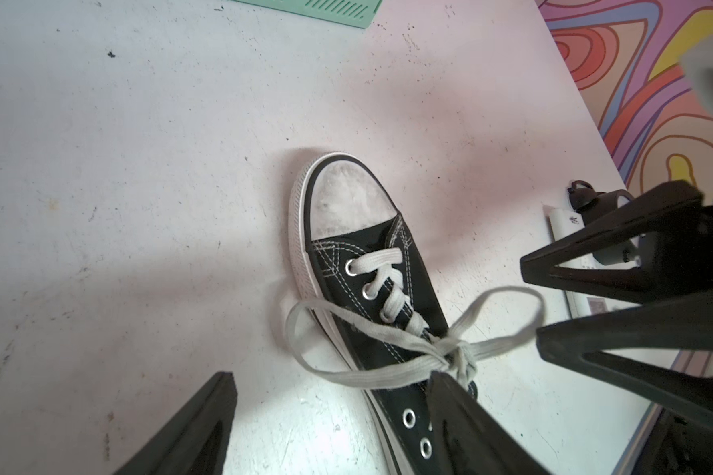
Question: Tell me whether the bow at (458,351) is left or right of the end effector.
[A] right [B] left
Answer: [A]

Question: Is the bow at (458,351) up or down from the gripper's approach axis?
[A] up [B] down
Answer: [B]

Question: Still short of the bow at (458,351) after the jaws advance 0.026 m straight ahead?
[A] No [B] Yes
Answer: [B]

